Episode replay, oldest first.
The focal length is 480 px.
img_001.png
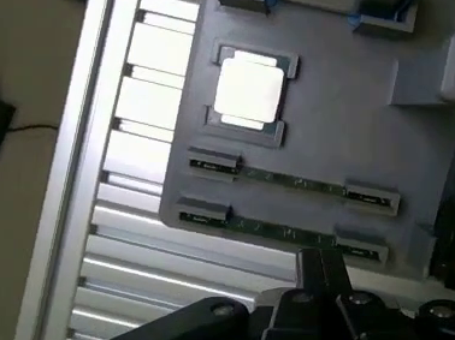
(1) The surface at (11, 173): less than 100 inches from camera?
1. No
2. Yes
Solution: 2.
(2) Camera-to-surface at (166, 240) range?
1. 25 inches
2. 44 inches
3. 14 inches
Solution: 3.
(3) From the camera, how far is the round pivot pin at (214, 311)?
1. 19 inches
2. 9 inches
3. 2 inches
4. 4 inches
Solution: 4.
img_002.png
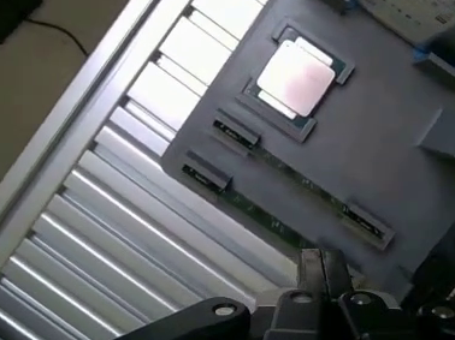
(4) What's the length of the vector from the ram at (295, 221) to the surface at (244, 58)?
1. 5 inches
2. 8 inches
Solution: 1.
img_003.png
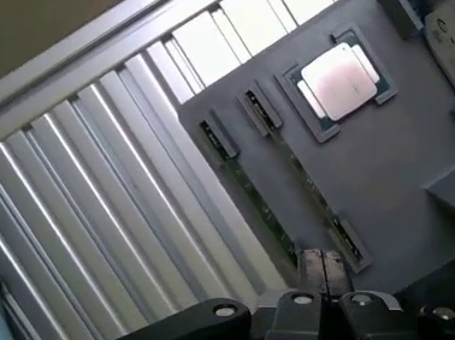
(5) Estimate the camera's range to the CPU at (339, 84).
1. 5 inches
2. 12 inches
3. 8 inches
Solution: 2.
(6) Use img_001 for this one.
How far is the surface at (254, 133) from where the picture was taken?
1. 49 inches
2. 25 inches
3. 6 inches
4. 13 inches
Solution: 4.
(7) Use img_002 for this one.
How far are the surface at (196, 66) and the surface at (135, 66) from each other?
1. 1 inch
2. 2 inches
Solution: 2.
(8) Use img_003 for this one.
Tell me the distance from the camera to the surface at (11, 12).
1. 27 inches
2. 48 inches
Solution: 2.
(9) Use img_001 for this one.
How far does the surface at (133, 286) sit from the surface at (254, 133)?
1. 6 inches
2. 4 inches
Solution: 1.
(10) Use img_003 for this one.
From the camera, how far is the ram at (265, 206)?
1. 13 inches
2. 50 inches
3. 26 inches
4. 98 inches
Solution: 1.
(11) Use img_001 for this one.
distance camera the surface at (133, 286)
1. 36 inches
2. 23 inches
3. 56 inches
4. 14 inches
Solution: 4.
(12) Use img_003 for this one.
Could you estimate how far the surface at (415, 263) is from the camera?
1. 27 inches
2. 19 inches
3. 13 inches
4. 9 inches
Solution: 3.
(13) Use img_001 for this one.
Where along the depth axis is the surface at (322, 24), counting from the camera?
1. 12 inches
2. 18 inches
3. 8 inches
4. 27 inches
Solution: 1.
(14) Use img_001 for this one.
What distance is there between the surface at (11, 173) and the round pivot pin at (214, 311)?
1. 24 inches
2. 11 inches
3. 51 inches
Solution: 3.
